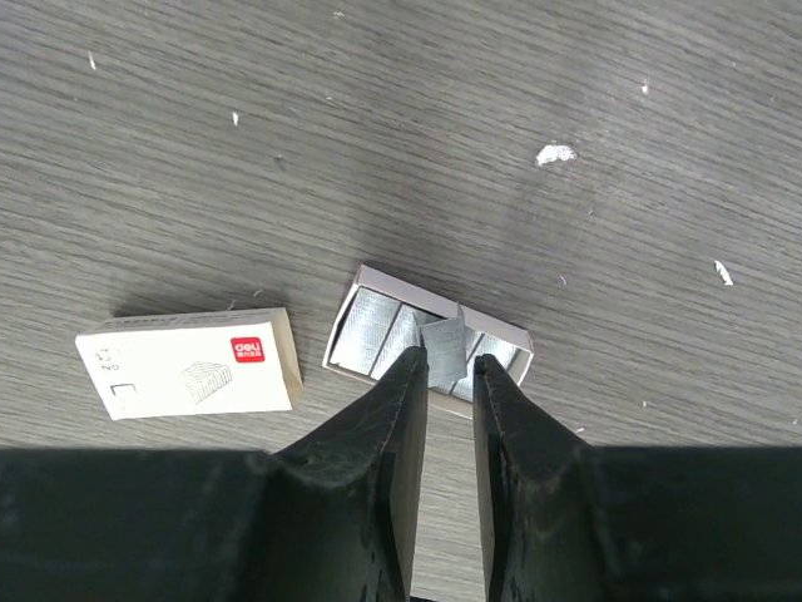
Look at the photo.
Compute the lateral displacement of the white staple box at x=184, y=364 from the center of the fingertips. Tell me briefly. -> Should be 2.9 in left.
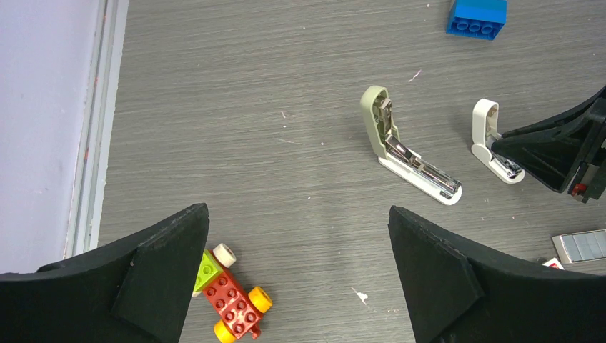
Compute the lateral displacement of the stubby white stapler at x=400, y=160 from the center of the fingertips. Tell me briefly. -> Should be 4.6 in right.
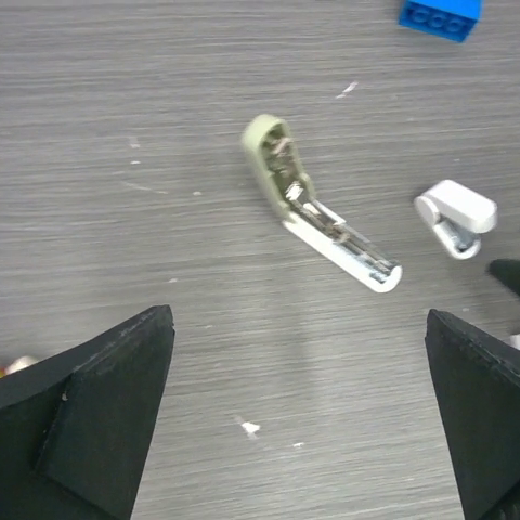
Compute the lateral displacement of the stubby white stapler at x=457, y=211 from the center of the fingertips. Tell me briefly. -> Should be 4.6 in right.
